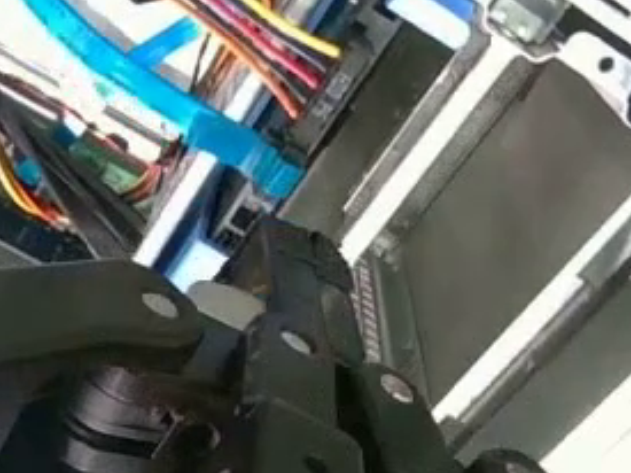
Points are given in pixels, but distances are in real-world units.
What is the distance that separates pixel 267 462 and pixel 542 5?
132 millimetres

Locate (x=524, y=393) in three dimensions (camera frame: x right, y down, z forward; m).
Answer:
(0.047, 0.036, 0.208)

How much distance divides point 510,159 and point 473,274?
1.83 inches

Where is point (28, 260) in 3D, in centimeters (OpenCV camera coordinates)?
(-11.2, 0.9, 34.8)

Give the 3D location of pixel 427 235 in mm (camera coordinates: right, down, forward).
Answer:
(42, 0, 354)

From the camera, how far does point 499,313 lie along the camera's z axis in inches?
10.26

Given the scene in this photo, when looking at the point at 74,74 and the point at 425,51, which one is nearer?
the point at 425,51

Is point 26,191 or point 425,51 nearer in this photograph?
point 425,51

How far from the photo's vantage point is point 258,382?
0.368 feet

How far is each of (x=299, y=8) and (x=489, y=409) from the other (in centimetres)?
9.9

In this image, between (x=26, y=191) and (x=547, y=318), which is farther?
(x=26, y=191)

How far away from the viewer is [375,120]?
202mm

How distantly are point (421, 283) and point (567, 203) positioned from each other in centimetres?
9.0

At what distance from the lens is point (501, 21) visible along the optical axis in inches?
7.60

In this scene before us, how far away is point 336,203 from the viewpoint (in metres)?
0.211

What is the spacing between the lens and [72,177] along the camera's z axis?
0.959 ft

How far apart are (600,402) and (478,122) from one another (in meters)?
0.167

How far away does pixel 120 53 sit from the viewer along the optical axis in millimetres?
181

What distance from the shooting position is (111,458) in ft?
0.359

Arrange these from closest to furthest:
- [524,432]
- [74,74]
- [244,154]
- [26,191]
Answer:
[244,154] → [524,432] → [74,74] → [26,191]

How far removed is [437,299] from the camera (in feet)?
1.020

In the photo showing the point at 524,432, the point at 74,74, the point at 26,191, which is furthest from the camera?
the point at 26,191

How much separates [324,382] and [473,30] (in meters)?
0.098
